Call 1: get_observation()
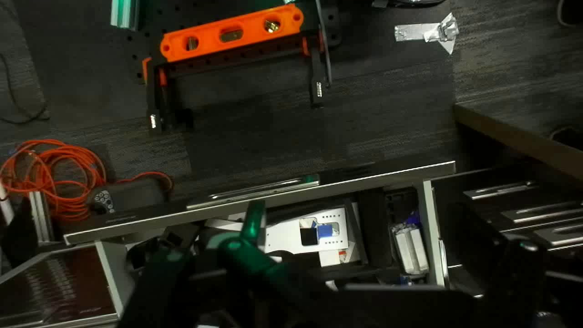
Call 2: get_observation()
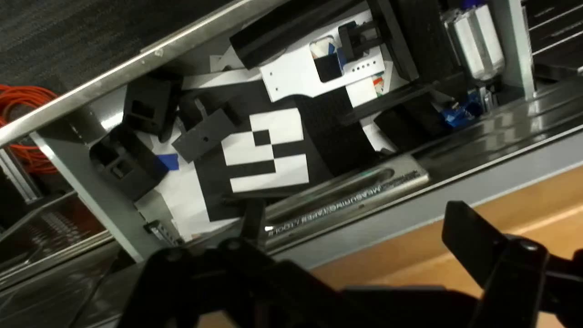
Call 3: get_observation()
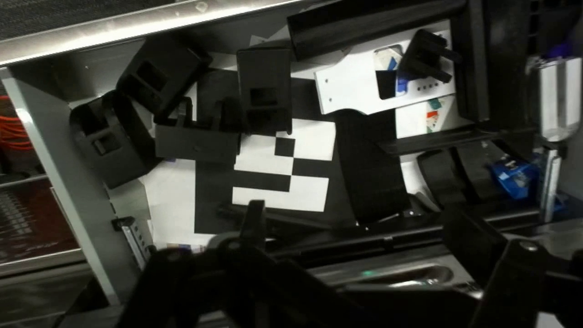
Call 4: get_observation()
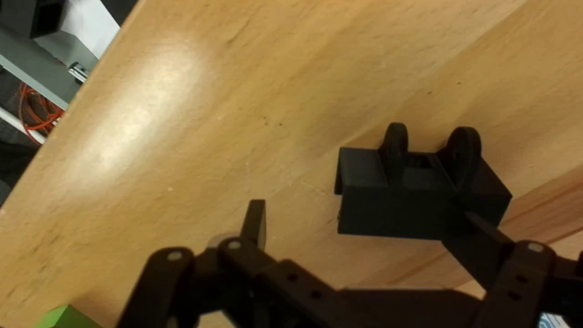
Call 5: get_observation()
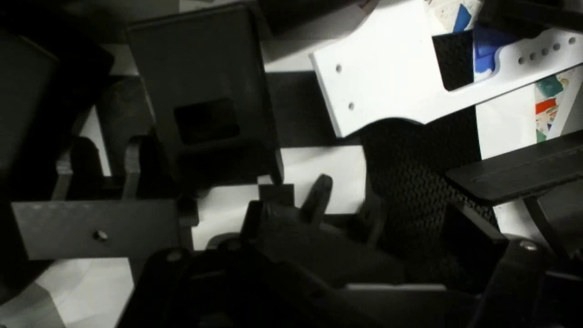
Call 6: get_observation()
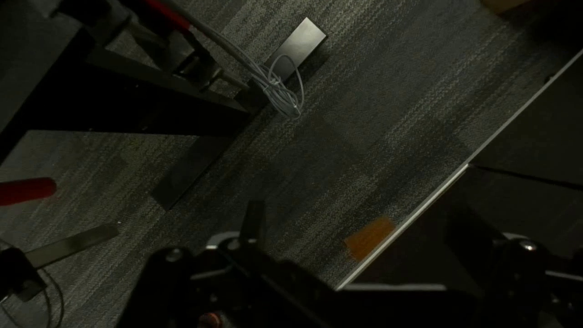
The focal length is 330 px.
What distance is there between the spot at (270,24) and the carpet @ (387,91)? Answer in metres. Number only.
0.346
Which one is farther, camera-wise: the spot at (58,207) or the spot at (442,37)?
spot at (58,207)
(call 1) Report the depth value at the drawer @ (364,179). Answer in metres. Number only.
0.465
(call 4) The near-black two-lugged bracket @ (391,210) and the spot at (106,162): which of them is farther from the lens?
spot at (106,162)
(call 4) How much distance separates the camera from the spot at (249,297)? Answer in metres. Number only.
0.102
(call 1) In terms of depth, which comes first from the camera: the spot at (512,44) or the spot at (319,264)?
spot at (319,264)
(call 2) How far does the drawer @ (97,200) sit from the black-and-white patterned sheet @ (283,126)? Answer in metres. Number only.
0.237
